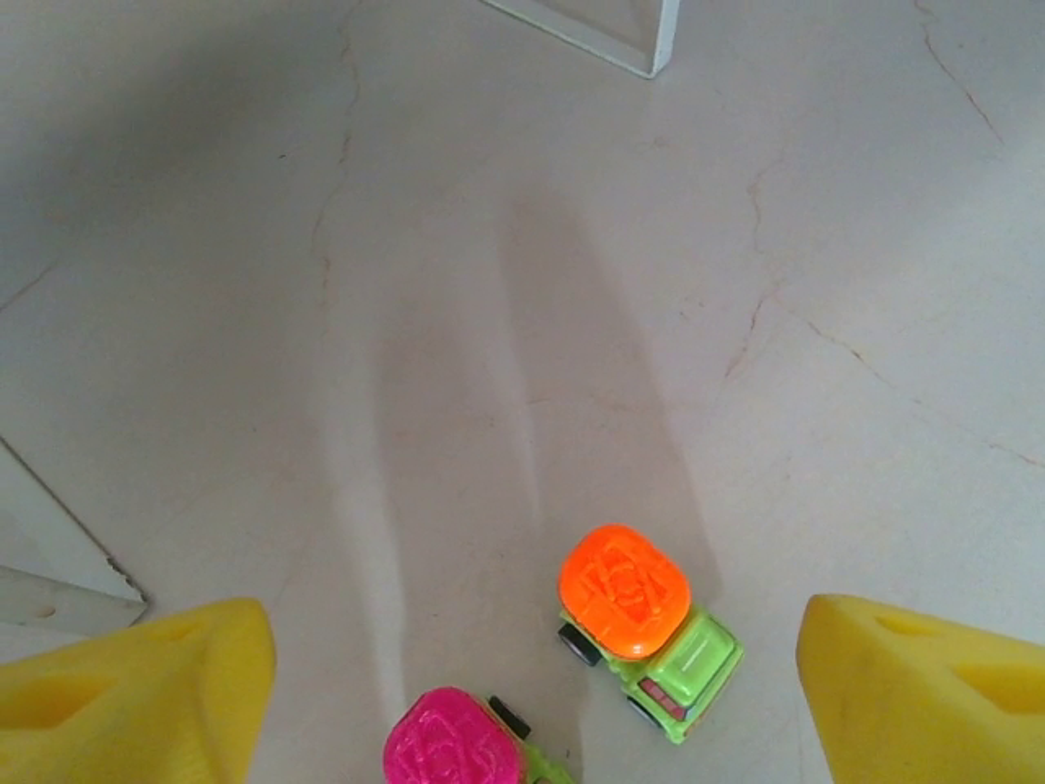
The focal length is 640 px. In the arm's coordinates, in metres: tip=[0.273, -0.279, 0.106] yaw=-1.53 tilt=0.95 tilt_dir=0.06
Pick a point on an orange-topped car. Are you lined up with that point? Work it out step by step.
Orange-topped car: pixel (632, 616)
Going straight down, the gripper lands at: (544, 681)
Error right in the picture ≈ 0.020 m
Error up in the picture ≈ 0.011 m
Picture right, in the arm's axes = (cos(yaw), sin(yaw)) = (cos(-1.53), sin(-1.53)) = (0.041, -0.999)
Picture up, in the arm's axes = (-sin(yaw), cos(yaw)) = (0.999, 0.041)
Move = error right × picture right + error up × picture up = 0.020 × (0.041, -0.999) + 0.011 × (0.999, 0.041) = (0.012, -0.020) m
Target = tip + move = (0.273, -0.279) + (0.012, -0.020) = (0.285, -0.299) m
Length of the move = √(0.012² + (-0.020)²) = 0.023 m
Lined up (within 0.02 m)? 0.023 ≥ 0.02, so no
